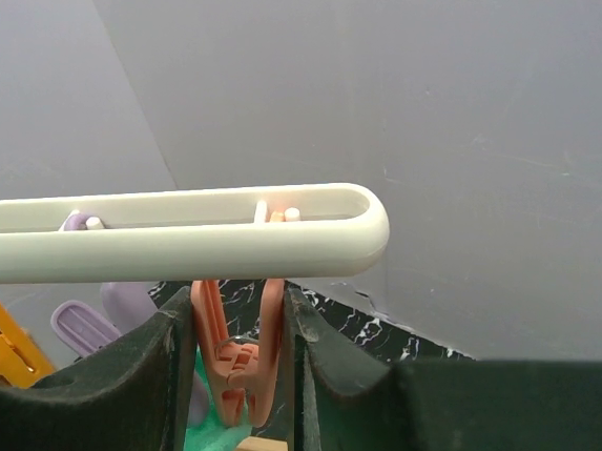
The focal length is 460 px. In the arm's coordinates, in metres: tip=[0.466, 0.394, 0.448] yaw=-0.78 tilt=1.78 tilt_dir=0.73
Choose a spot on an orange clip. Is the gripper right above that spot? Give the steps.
Orange clip: at (237, 363)
Spot straight below the gripper: (238, 298)
Offset right in the picture ≈ -0.003 m
Offset up in the picture ≈ -0.017 m
Picture right, in the arm's axes = (cos(yaw), sin(yaw)) = (cos(-0.78), sin(-0.78)) = (0.711, -0.703)
Picture up, in the arm's axes = (-sin(yaw), cos(yaw)) = (0.703, 0.711)
Move = offset right · picture right + offset up · picture up = -0.003 · (0.711, -0.703) + (-0.017) · (0.703, 0.711) = (-0.014, -0.010) m
Goal = tip + move = (0.466, 0.394) + (-0.014, -0.010) = (0.452, 0.384) m
Distance to move = √((-0.014)² + (-0.010)²) = 0.017 m
Lined up (within 0.02 m)? 0.017 < 0.02, so yes
